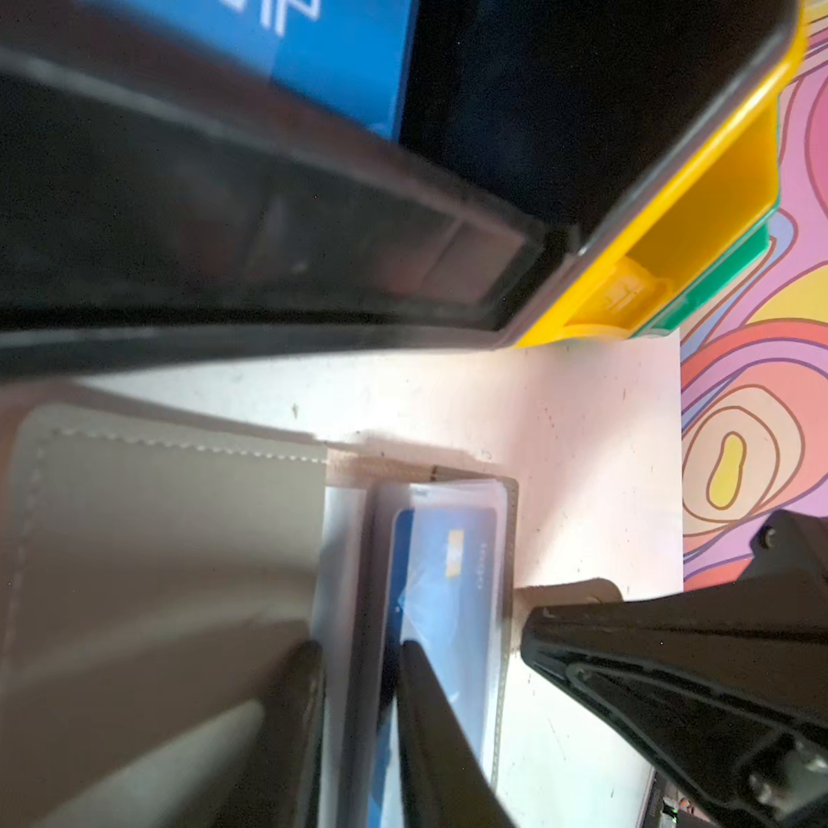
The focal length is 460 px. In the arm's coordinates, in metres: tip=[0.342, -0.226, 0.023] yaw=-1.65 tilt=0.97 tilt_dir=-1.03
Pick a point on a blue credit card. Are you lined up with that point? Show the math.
Blue credit card: at (330, 47)
Spot straight below the gripper: (312, 656)
Error right in the picture ~ -0.018 m (as if seen from straight overhead; perspective puts the point's pixel right of the landing spot)
Error up in the picture ~ 0.108 m
Picture right, in the arm's axes = (cos(yaw), sin(yaw)) = (cos(-1.65), sin(-1.65)) = (-0.079, -0.997)
Picture up, in the arm's axes = (-sin(yaw), cos(yaw)) = (0.997, -0.079)
Move = error right * picture right + error up * picture up = -0.018 * (-0.079, -0.997) + 0.108 * (0.997, -0.079) = (0.109, 0.009) m
New position = tip + move = (0.342, -0.226) + (0.109, 0.009) = (0.451, -0.217) m
Length of the move = sqrt(0.109**2 + 0.009**2) = 0.109 m
Lined up (within 0.02 m)? 0.109 >= 0.02, so no
